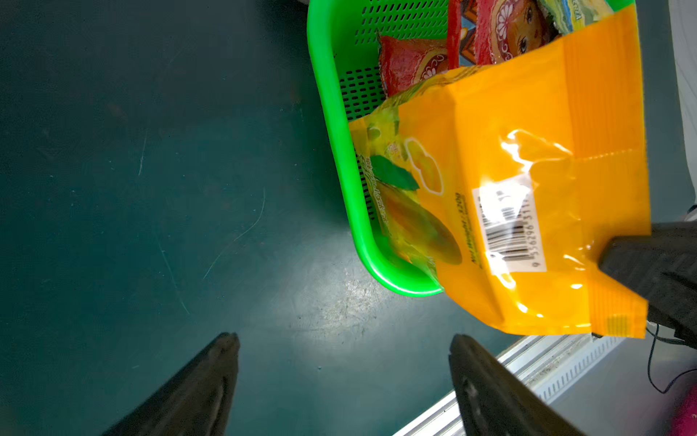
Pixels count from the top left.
Query: Work out how far left or right the yellow bag @ column 510, row 159 is from the claw. (Unit: millimetres)
Result: 68 millimeters to the right
Query: What's the approach-axis offset to the yellow bag @ column 510, row 159 from the fingertips (millimetres)?
Result: about 36 millimeters
Query: Up or down, going by the wrist camera, to point the end effector at the yellow bag @ column 510, row 159?
Result: up
